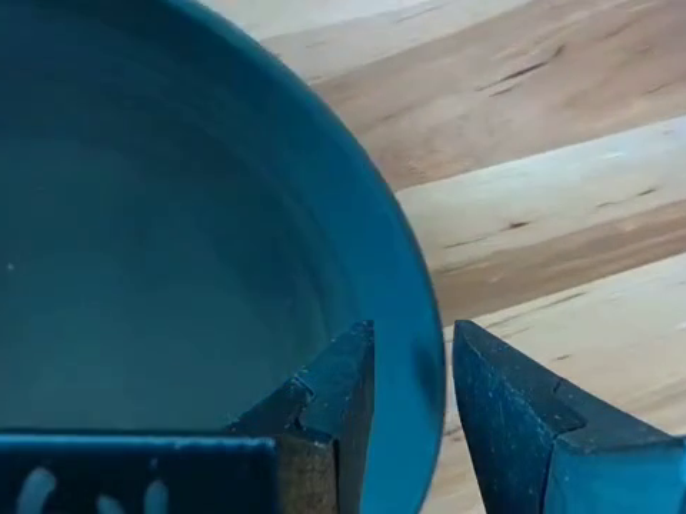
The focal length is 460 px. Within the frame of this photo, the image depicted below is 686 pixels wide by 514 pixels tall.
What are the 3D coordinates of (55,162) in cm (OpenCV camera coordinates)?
(-6.9, -2.3, 11.6)

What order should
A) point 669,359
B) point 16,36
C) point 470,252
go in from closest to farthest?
point 16,36
point 470,252
point 669,359

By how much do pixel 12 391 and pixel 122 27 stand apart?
9.9 cm

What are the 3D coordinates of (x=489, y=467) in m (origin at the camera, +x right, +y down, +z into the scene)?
(0.026, 0.038, 0.080)

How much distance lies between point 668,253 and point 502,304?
5.9 centimetres

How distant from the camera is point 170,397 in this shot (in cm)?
13.5

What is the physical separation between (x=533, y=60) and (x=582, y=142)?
2.7 centimetres

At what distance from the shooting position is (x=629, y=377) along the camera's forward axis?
6.03 inches

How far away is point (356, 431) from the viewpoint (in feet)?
0.236

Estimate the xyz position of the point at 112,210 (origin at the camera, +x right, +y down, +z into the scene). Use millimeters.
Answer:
(-58, -12, 120)

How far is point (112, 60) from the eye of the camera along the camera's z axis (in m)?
0.110

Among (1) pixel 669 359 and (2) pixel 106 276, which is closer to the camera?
(2) pixel 106 276

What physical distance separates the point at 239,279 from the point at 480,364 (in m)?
0.071

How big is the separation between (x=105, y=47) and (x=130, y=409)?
0.094 meters

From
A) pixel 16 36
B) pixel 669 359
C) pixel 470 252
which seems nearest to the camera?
pixel 16 36

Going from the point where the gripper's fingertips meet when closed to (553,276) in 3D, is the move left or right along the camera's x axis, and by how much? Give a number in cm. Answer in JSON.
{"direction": "right", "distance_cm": 4.7}

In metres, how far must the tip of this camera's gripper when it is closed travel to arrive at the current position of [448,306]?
0.032

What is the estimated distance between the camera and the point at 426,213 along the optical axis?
12.8cm

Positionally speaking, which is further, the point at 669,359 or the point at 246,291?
the point at 669,359

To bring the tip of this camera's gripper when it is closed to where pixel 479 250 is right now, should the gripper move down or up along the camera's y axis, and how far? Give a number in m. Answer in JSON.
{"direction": "up", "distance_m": 0.022}

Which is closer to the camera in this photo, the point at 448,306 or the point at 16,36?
the point at 16,36

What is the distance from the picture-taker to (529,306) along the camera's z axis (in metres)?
0.141

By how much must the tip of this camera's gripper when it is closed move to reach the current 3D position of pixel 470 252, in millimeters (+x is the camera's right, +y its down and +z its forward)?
(19, -21, 25)

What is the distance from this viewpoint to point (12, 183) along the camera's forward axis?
117 mm

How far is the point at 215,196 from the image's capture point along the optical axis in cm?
12.1

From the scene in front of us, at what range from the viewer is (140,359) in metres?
0.131

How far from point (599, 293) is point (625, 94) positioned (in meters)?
0.060
